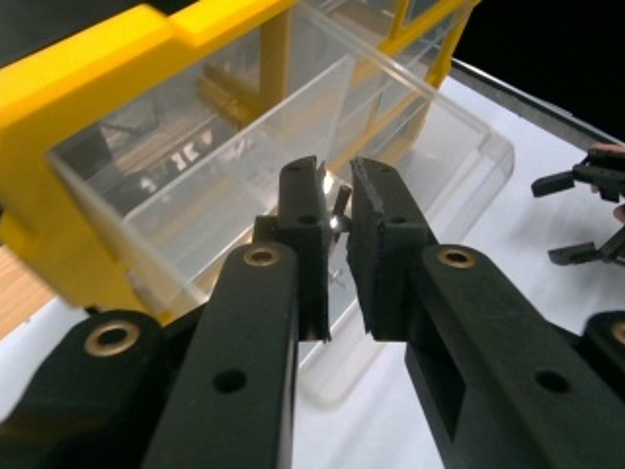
Between the spot at (420, 34) and the drawer at (219, 186), the one more in the foreground is the drawer at (219, 186).
Between the spot at (286, 69) and the spot at (553, 313), the one more in the foreground is the spot at (286, 69).
Between the spot at (309, 55) and the spot at (286, 292), the one more in the foreground is the spot at (286, 292).
Straight-line distance, the spot at (553, 313) to the spot at (206, 204): 43 cm.
In this image, the depth of the spot at (83, 245) is roughly 16 cm.
In this image, the depth of the spot at (206, 204) is roughly 15 cm.
The Euclidean distance from the drawer at (219, 186) to the spot at (420, 34) measures 25 cm.
